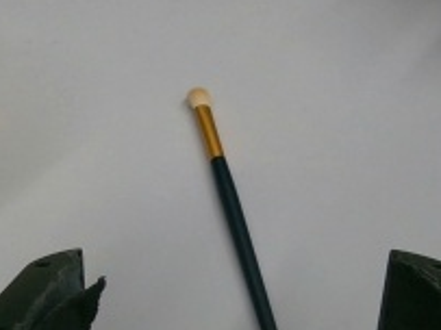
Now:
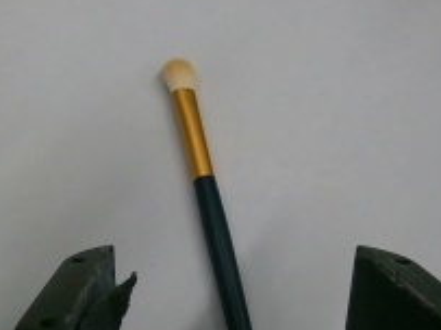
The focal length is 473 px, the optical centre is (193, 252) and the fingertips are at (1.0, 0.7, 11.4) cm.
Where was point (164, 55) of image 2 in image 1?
[188, 85]
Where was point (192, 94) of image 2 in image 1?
[208, 109]
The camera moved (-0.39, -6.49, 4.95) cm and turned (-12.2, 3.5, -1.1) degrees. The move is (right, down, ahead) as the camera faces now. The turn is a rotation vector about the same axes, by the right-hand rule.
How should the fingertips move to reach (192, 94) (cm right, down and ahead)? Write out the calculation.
In image 1: (208, 109)
Lens distortion: small
Without the rotation = (208, 109) rotated by (12.2, -3.5, 1.1) degrees = (183, -10)
Parallax in y = -10 - 94 = -104 px
Pixels from centre = -10 - 252 = -262 px
Depth = (focal length * move down - pixels from centre * move ahead) / parallax = (473 * (-6.49) - (-262) * 4.95) / (-104) = (-3069.77 - (-1296.9)) / (-104) = -1772.87 / (-104) = 17.0 cm
Right of the camera = (x - centre x) * depth / focal length = (192 - 193) * 17.0 / 473 = 0.0 cm
Down from the camera = (y - centre y) * depth / focal length = (94 - 252) * 17.0 / 473 = -5.7 cm
From the fingertips = (right, down, depth) - fingertips = (0.0, -5.7, 17.0) - (1.0, 0.7, 11.4) = (-1.0, -6.4, 5.6) cm
Between the fingers? no
